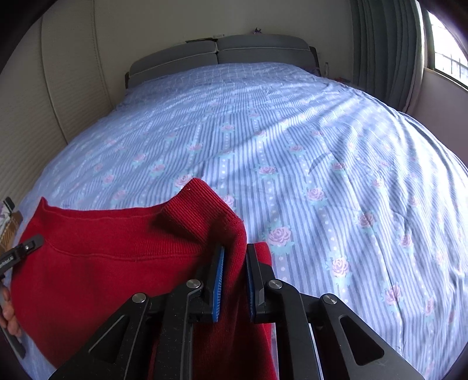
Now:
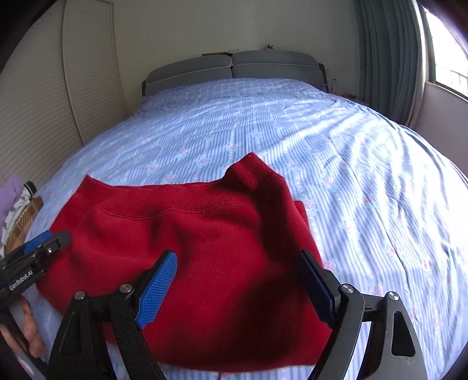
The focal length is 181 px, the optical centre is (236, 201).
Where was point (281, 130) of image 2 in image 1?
[258, 121]
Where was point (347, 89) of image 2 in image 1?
[341, 73]
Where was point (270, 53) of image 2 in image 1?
[258, 37]
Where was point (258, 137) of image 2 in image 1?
[228, 132]
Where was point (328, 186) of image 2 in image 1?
[313, 201]
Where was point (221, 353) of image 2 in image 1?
out of view
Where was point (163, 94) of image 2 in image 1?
[145, 85]
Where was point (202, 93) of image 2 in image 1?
[184, 81]
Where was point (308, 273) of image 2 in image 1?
on the gripper
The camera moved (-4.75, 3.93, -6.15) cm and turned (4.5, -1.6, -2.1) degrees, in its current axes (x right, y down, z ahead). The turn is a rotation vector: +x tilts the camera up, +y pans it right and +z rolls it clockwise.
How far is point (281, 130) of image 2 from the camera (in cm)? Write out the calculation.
In image 1: (258, 121)
Lens distortion: too large to triangulate
Estimated depth ≈ 39.0 cm
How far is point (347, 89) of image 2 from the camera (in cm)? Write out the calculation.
In image 1: (341, 73)
Lens distortion: too large to triangulate
Estimated depth ≈ 159.0 cm
